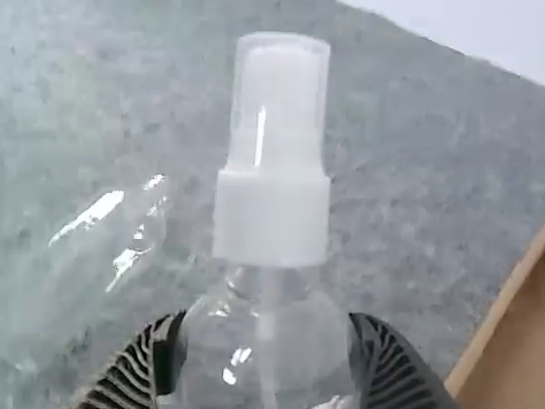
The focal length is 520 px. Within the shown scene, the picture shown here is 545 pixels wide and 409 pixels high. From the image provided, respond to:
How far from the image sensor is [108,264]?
271 mm

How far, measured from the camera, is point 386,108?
0.376 m

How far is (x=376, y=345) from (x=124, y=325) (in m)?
0.171

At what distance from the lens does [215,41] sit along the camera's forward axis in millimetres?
427

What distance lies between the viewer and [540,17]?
385mm

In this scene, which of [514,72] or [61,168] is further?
[514,72]

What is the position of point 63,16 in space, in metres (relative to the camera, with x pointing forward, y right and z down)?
(0.443, -0.172, -0.155)

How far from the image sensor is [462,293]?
267 millimetres

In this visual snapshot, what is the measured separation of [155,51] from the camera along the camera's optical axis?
41.3 centimetres

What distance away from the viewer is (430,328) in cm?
25.2

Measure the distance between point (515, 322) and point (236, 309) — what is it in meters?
0.201

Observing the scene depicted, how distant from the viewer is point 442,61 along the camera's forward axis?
16.69 inches

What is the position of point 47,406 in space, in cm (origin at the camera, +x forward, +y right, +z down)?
(22.1, -9.5, 8.5)

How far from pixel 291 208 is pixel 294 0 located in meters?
0.433

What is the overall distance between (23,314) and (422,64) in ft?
1.104

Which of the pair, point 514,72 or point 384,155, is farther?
point 514,72

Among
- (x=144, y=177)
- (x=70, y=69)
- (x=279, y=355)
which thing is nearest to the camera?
(x=279, y=355)
